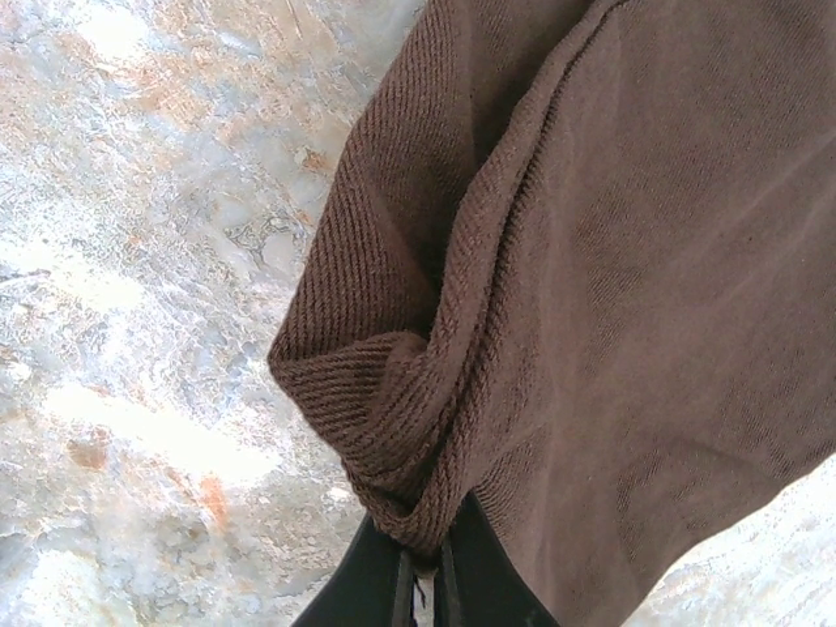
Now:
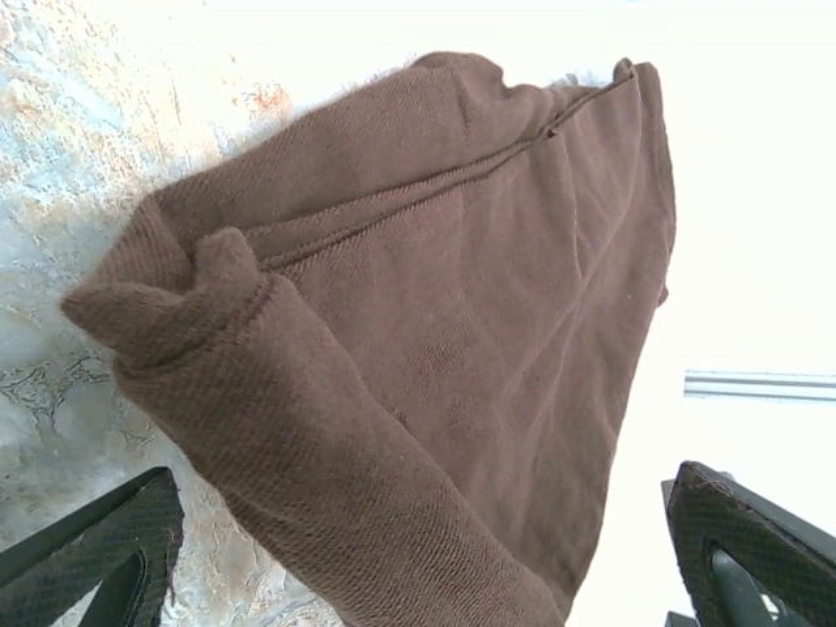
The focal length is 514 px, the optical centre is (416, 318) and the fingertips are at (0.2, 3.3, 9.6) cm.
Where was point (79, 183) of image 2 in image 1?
[243, 104]
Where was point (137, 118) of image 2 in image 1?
[269, 41]
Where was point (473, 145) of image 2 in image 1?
out of view
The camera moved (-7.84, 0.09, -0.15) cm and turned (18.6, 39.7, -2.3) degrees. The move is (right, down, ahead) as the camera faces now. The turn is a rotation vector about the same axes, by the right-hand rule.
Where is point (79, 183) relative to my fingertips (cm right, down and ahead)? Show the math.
In image 1: (243, 104)
Lens distortion: small
With the camera's turn undone = (243, 104) rotated by (-18.6, -39.7, 2.3) degrees = (-324, 187)
Shift in x = -324 − 79 = -403 px
Pixels from centre = -324 − 416 = -740 px
Depth = (focal length × move right − pixels from centre × move ahead) ÷ shift = (514 × (-7.84) − (-740) × (-0.15)) ÷ (-403) = (-4029.76 − 111) ÷ (-403) = -4140.76 ÷ (-403) = 10.3 cm
Right of the camera = (x − centre x) × depth ÷ focal length = (79 − 416) × 10.3 ÷ 514 = -6.8 cm
Down from the camera = (y − centre y) × depth ÷ focal length = (183 − 318) × 10.3 ÷ 514 = -2.7 cm
From the fingertips = (right, down, depth) − fingertips = (-6.8, -2.7, 10.3) − (0.2, 3.3, 9.6) = (-7.0, -6.0, 0.7) cm
Would the fingertips close on that exact spot? no
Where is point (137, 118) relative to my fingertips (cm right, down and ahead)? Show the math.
In image 1: (269, 41)
Lens distortion: small
With the camera's turn undone = (269, 41) rotated by (-18.6, -39.7, 2.3) degrees = (-230, 121)
Shift in x = -230 − 137 = -367 px
Pixels from centre = -230 − 416 = -646 px
Depth = (focal length × move right − pixels from centre × move ahead) ÷ shift = (514 × (-7.84) − (-646) × (-0.15)) ÷ (-367) = (-4029.76 − 96.9) ÷ (-367) = -4126.66 ÷ (-367) = 11.2 cm
Right of the camera = (x − centre x) × depth ÷ focal length = (137 − 416) × 11.2 ÷ 514 = -6.1 cm
Down from the camera = (y − centre y) × depth ÷ focal length = (118 − 318) × 11.2 ÷ 514 = -4.4 cm
From the fingertips = (right, down, depth) − fingertips = (-6.1, -4.4, 11.2) − (0.2, 3.3, 9.6) = (-6.3, -7.7, 1.6) cm
Would the fingertips close on that exact spot? no
